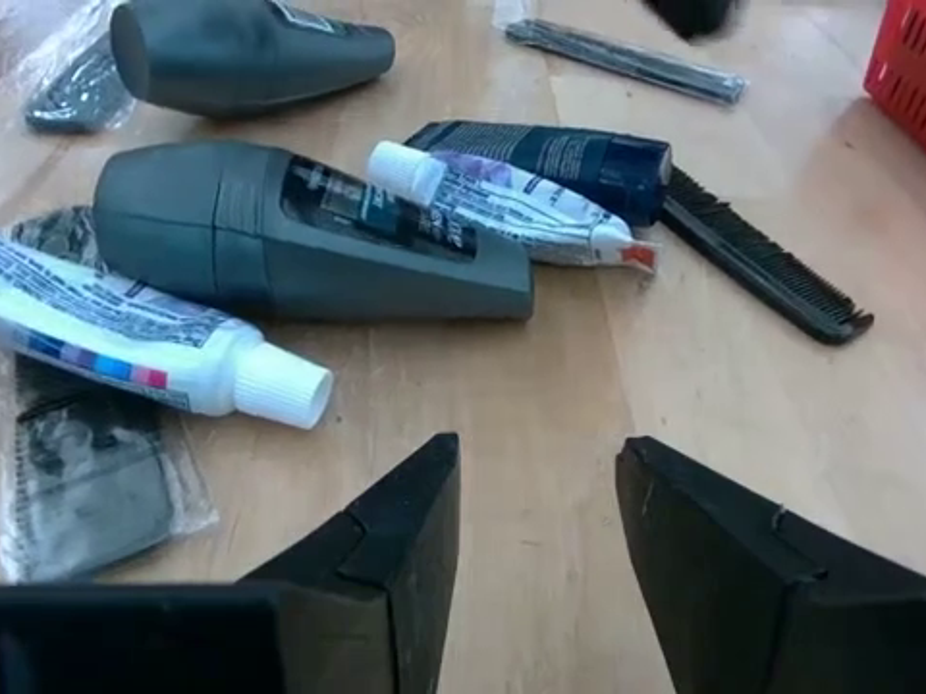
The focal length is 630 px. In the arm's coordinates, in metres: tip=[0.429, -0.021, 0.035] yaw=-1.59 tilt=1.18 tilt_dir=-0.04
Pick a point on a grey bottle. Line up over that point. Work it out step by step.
Grey bottle: at (309, 251)
Going straight down, the gripper lands at: (517, 567)
Offset right in the picture ≈ -0.051 m
Offset up in the picture ≈ 0.059 m
Picture right, in the arm's axes = (cos(yaw), sin(yaw)) = (cos(-1.59), sin(-1.59)) = (-0.019, -1.000)
Picture up, in the arm's axes = (-sin(yaw), cos(yaw)) = (1.000, -0.019)
Move = offset right × picture right + offset up × picture up = -0.051 × (-0.019, -1.000) + 0.059 × (1.000, -0.019) = (0.060, 0.050) m
Goal = tip + move = (0.429, -0.021) + (0.060, 0.050) = (0.489, 0.029) m
Length of the move = √(0.060² + 0.050²) = 0.078 m
Already lined up (within 0.02 m)? 0.078 ≥ 0.02, so no
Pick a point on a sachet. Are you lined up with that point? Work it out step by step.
Sachet: at (85, 463)
Going straight down, the gripper lands at: (517, 567)
Offset right in the picture ≈ -0.096 m
Offset up in the picture ≈ 0.017 m
Picture right, in the arm's axes = (cos(yaw), sin(yaw)) = (cos(-1.59), sin(-1.59)) = (-0.019, -1.000)
Picture up, in the arm's axes = (-sin(yaw), cos(yaw)) = (1.000, -0.019)
Move = offset right × picture right + offset up × picture up = -0.096 × (-0.019, -1.000) + 0.017 × (1.000, -0.019) = (0.019, 0.096) m
Goal = tip + move = (0.429, -0.021) + (0.019, 0.096) = (0.448, 0.075) m
Length of the move = √(0.019² + 0.096²) = 0.098 m
Lined up (within 0.02 m)? 0.098 ≥ 0.02, so no
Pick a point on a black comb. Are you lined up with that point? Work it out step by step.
Black comb: at (762, 251)
Going straight down, the gripper lands at: (517, 567)
Offset right in the picture ≈ 0.087 m
Offset up in the picture ≈ 0.113 m
Picture right, in the arm's axes = (cos(yaw), sin(yaw)) = (cos(-1.59), sin(-1.59)) = (-0.019, -1.000)
Picture up, in the arm's axes = (-sin(yaw), cos(yaw)) = (1.000, -0.019)
Move = offset right × picture right + offset up × picture up = 0.087 × (-0.019, -1.000) + 0.113 × (1.000, -0.019) = (0.111, -0.089) m
Goal = tip + move = (0.429, -0.021) + (0.111, -0.089) = (0.540, -0.110) m
Length of the move = √(0.111² + (-0.089)²) = 0.142 m
Lined up (within 0.02 m)? 0.142 ≥ 0.02, so no
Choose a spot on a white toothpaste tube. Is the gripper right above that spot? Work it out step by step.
White toothpaste tube: at (126, 317)
Going straight down, the gripper lands at: (517, 567)
Offset right in the picture ≈ -0.092 m
Offset up in the picture ≈ 0.045 m
Picture right, in the arm's axes = (cos(yaw), sin(yaw)) = (cos(-1.59), sin(-1.59)) = (-0.019, -1.000)
Picture up, in the arm's axes = (-sin(yaw), cos(yaw)) = (1.000, -0.019)
Move = offset right × picture right + offset up × picture up = -0.092 × (-0.019, -1.000) + 0.045 × (1.000, -0.019) = (0.047, 0.091) m
Goal = tip + move = (0.429, -0.021) + (0.047, 0.091) = (0.476, 0.070) m
Length of the move = √(0.047² + 0.091²) = 0.102 m
Lined up (within 0.02 m)? 0.102 ≥ 0.02, so no
